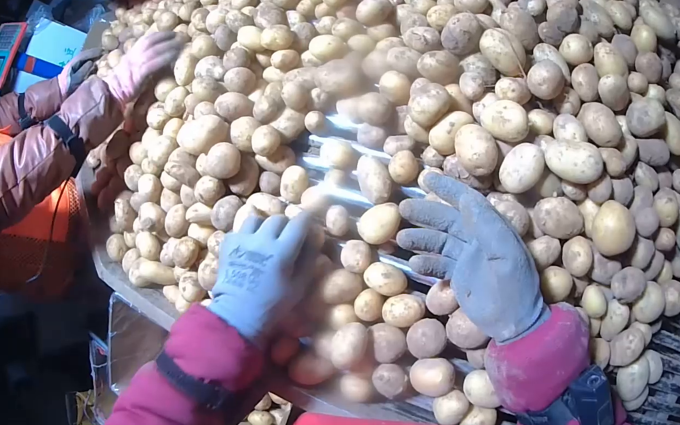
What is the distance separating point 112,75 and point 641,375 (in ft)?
2.775

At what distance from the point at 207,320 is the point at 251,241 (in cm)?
8.9

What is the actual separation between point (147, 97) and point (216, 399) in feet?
1.580

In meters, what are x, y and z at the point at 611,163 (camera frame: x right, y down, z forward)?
(0.268, -0.058, 0.253)

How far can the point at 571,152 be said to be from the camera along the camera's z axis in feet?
0.860

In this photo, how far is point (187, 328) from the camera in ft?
0.914

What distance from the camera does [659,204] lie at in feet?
0.775

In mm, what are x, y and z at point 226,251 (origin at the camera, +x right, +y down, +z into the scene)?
(-116, 37, 328)

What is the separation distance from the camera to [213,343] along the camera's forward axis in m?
0.268

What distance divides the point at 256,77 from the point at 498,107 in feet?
1.066

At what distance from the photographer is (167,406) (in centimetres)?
23.8

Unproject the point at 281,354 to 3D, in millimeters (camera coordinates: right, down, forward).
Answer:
(-78, 183, 406)

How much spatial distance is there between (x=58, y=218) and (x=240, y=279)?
478 mm

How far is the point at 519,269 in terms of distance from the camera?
0.227 m

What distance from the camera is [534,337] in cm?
22.6

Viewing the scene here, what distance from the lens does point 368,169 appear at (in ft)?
1.249

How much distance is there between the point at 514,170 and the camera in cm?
29.2

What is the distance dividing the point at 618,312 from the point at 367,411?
0.317 metres
